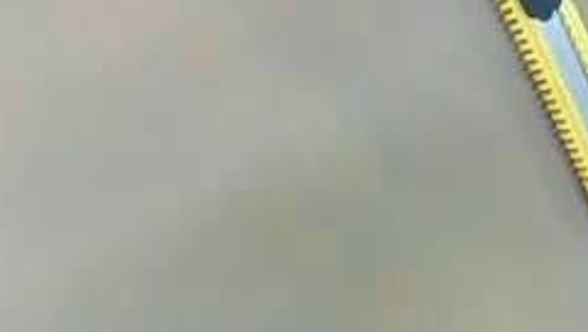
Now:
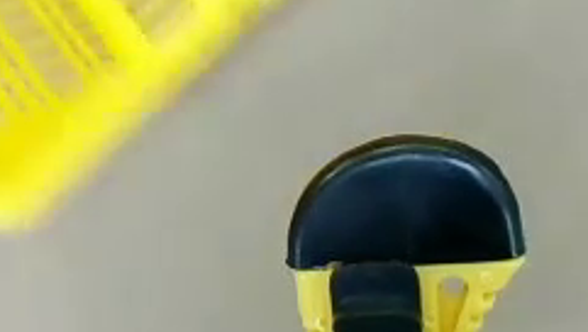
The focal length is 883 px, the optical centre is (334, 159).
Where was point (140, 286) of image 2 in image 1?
out of view
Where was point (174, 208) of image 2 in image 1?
out of view
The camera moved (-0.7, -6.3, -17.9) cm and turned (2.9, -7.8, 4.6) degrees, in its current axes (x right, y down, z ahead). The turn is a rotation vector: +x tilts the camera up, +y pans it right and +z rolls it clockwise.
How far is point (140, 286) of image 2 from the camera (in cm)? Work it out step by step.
Match in image 1: out of view, so can't triangulate
Depth by eye: about 51.9 cm
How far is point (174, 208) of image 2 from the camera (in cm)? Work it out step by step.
Match in image 1: out of view, so can't triangulate
Depth by eye: about 50.7 cm
